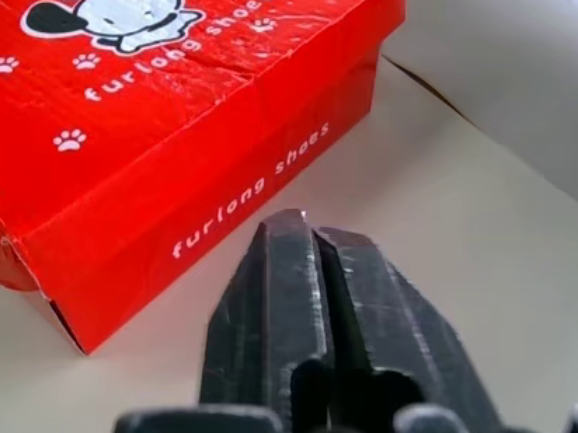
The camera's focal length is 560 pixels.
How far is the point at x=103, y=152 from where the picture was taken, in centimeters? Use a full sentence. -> The point at x=103, y=152 sits 16.9 cm from the camera.
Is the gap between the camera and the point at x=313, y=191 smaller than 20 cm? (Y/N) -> N
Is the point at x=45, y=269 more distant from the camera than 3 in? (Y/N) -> Y
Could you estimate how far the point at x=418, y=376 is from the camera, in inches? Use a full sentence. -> In this image, the depth of the point at x=418, y=376 is roughly 2.6 in.
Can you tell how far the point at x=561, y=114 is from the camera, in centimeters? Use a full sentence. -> Looking through the camera, the point at x=561, y=114 is about 30.0 cm away.
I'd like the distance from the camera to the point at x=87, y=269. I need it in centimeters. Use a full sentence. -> The point at x=87, y=269 lies at roughly 17.0 cm from the camera.
